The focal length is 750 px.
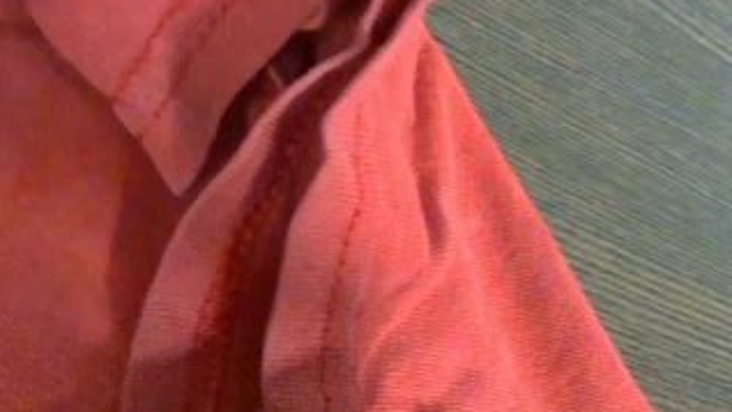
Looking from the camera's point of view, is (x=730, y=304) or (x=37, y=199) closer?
(x=37, y=199)

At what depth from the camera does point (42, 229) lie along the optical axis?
0.330 feet

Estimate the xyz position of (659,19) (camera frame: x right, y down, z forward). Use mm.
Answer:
(71, -45, 188)

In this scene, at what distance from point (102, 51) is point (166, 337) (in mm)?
39

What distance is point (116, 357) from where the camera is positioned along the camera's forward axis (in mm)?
102

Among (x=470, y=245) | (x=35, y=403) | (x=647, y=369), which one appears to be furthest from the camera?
(x=647, y=369)

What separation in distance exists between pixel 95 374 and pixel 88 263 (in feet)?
0.05

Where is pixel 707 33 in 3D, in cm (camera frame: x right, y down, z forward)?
(8.7, -4.4, 19.7)

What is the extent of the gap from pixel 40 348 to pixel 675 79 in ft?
0.51

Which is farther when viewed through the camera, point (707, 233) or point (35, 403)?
point (707, 233)

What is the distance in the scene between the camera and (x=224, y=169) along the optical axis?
10.0 cm

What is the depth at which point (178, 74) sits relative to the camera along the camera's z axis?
10.2 centimetres

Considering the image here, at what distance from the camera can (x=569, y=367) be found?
5.52 inches

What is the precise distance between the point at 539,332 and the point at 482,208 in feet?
0.08

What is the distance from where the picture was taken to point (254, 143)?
0.10m

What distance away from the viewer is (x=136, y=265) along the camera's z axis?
0.10 meters

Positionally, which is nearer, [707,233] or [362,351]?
[362,351]

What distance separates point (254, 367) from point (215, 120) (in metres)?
0.04

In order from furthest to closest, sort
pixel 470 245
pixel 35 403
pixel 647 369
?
pixel 647 369
pixel 470 245
pixel 35 403

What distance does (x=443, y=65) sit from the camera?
0.467ft

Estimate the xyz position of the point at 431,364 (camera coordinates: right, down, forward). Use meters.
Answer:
(0.011, 0.026, 0.122)

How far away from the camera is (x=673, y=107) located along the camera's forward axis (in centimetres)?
18.4

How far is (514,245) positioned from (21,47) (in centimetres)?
8.9
